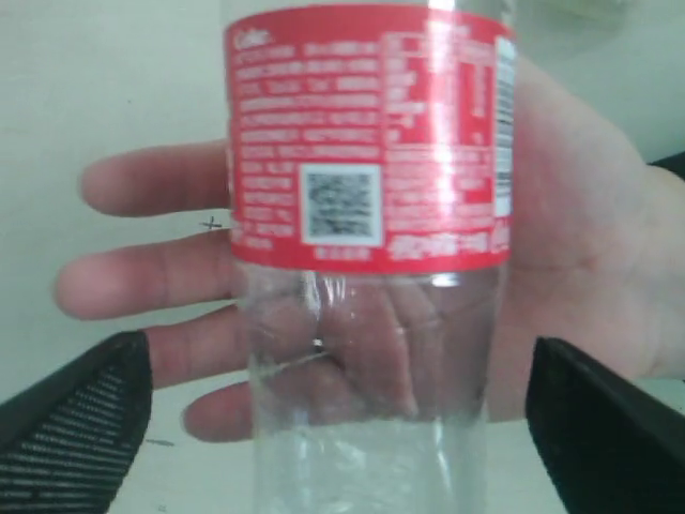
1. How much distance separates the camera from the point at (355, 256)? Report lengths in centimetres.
9.0 cm
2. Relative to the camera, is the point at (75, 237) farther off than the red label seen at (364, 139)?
yes
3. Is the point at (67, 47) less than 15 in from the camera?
yes
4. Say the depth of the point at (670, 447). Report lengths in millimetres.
76 mm
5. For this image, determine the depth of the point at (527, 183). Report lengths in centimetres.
12.0 cm
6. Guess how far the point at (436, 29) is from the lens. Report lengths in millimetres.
84 mm
